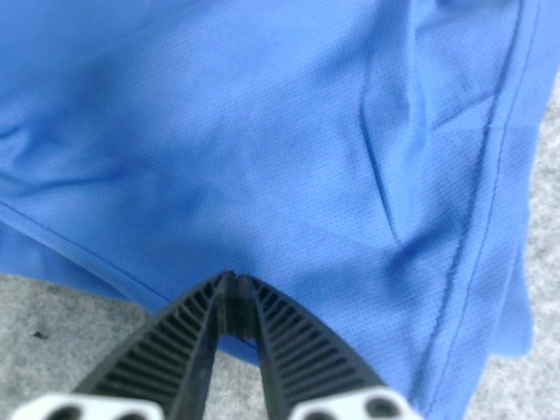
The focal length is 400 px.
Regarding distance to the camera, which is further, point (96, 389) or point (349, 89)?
point (349, 89)

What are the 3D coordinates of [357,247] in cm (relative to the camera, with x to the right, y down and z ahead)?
(3.2, 1.6, 15.0)

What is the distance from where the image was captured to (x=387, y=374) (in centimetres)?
14.0

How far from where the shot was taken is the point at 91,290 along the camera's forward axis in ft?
0.507

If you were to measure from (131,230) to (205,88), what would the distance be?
6.3cm

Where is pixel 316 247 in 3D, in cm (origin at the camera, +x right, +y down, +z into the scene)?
(1.6, 1.6, 15.1)

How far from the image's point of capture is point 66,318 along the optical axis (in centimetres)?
15.5

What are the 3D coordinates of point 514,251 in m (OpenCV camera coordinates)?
(0.088, 0.017, 0.145)

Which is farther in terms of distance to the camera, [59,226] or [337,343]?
[59,226]

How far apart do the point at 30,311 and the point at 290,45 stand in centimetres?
14.7

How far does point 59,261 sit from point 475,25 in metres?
0.188

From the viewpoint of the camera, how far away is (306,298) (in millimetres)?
147

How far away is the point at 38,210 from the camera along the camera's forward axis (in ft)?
0.516

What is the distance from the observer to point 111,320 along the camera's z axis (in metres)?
0.152

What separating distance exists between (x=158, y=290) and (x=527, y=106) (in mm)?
156

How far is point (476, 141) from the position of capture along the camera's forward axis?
154mm

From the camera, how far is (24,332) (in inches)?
6.16

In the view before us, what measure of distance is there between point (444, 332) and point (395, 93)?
0.293 ft

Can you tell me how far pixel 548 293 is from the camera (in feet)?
0.474

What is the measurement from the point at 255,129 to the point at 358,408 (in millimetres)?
109

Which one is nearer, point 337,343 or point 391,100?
point 337,343
